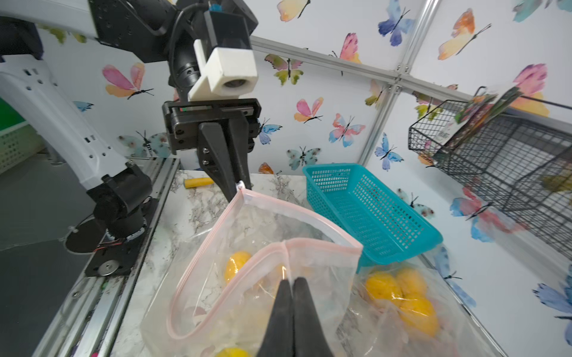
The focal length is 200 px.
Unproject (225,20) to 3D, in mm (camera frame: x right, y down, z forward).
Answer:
(-41, -98, 133)

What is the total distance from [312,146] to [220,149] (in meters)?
0.652

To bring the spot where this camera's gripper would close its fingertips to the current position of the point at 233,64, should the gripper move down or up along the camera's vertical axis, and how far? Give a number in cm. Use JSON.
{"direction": "up", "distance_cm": 12.2}

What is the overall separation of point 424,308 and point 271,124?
62.3 centimetres

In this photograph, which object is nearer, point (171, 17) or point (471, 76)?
point (171, 17)

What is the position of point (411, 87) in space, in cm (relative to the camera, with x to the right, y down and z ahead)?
(39.9, -26.9, 64.5)

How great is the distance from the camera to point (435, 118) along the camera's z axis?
1.931 feet

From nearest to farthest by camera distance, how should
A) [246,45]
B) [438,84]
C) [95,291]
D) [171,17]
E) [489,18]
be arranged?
[246,45]
[171,17]
[95,291]
[489,18]
[438,84]

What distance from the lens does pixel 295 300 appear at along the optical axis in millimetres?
78

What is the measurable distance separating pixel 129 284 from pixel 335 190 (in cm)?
61.1

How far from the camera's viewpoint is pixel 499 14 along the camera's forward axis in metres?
0.463

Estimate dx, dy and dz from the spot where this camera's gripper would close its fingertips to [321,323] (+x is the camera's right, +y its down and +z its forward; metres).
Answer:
(0.018, 0.024, 0.015)

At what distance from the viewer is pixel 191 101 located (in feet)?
0.624

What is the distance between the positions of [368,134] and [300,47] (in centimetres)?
41.9

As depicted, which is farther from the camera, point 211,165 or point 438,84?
point 438,84

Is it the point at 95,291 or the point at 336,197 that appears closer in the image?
the point at 95,291

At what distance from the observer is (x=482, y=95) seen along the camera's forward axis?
41.6 cm

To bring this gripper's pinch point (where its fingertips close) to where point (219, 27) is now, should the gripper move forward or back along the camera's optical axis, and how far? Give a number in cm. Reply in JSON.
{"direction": "forward", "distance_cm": 3.5}

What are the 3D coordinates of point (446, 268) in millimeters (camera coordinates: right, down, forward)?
(447, 239, 561)

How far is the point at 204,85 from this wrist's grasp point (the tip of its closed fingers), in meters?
0.160

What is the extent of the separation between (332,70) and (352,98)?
0.125 meters

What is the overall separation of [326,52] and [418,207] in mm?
551

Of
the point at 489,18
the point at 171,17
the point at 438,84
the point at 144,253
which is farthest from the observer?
the point at 438,84

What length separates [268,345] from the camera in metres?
0.060

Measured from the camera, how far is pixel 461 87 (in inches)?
21.00

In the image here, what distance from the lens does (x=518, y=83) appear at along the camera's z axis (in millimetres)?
430

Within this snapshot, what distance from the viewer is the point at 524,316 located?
1.346ft
